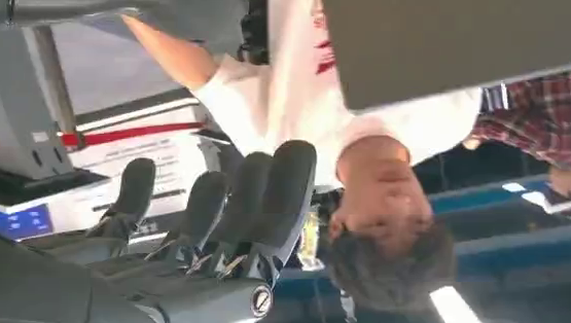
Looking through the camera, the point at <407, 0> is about 25.9 cm away.
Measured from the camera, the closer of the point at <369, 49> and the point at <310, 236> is the point at <369, 49>.
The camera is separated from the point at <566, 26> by 24.7 cm.
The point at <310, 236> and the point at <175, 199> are 690.2 cm apart.
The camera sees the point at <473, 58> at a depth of 24.9 cm.
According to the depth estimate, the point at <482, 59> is 24.8 cm from the camera.
